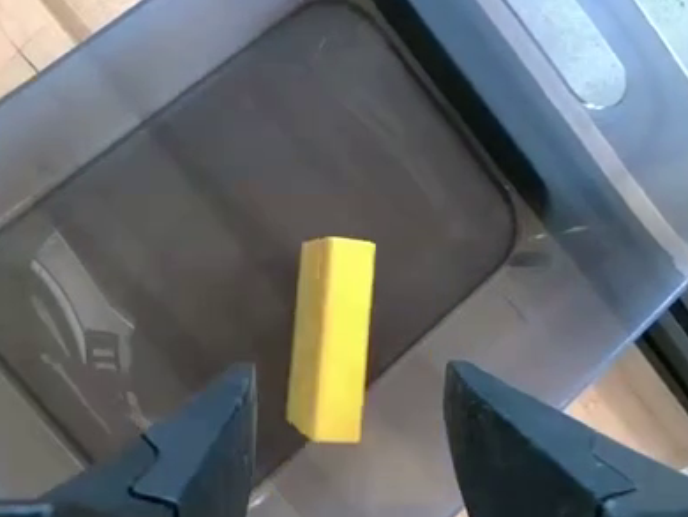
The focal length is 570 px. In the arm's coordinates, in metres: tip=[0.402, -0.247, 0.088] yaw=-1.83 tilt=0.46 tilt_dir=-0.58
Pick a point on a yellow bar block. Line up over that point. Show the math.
Yellow bar block: pixel (329, 337)
Going straight down, the gripper lands at: (303, 365)
Gap right in the image ≈ 0.007 m
Gap up in the image ≈ 0.008 m
Image right, in the arm's axes = (cos(yaw), sin(yaw)) = (cos(-1.83), sin(-1.83)) = (-0.256, -0.967)
Image up, in the arm's axes = (-sin(yaw), cos(yaw)) = (0.967, -0.256)
Move = gap right * image right + gap up * image up = 0.007 * (-0.256, -0.967) + 0.008 * (0.967, -0.256) = (0.006, -0.009) m
New position = tip + move = (0.402, -0.247) + (0.006, -0.009) = (0.408, -0.256) m
Length of the move = sqrt(0.006^2 + (-0.009)^2) = 0.011 m
Already lined up (within 0.02 m)? 0.011 < 0.02, so yes
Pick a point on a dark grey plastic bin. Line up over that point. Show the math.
Dark grey plastic bin: pixel (556, 179)
Going straight down, the gripper lands at: (303, 365)
Gap right in the image ≈ 0.090 m
Gap up in the image ≈ 0.063 m
Image right, in the arm's axes = (cos(yaw), sin(yaw)) = (cos(-1.83), sin(-1.83)) = (-0.256, -0.967)
Image up, in the arm's axes = (-sin(yaw), cos(yaw)) = (0.967, -0.256)
Move = gap right * image right + gap up * image up = 0.090 * (-0.256, -0.967) + 0.063 * (0.967, -0.256) = (0.038, -0.103) m
New position = tip + move = (0.402, -0.247) + (0.038, -0.103) = (0.440, -0.350) m
Length of the move = sqrt(0.038^2 + (-0.103)^2) = 0.110 m
Already lined up (within 0.02 m)? 0.110 >= 0.02, so no
